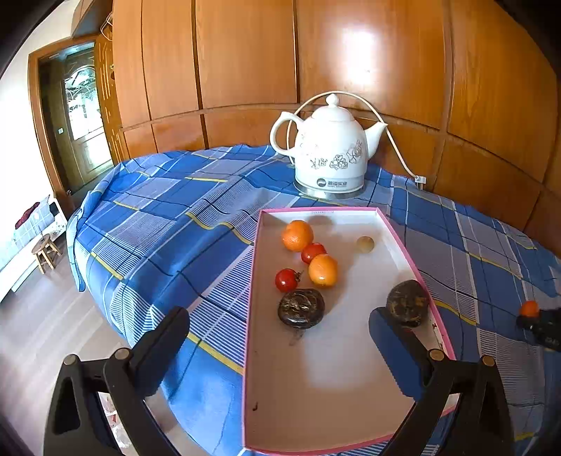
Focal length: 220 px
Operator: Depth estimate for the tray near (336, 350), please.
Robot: 183 mm
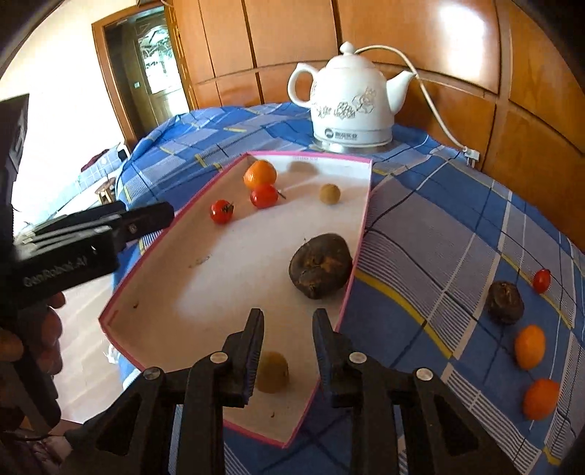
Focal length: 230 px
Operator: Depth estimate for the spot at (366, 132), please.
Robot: 306 mm
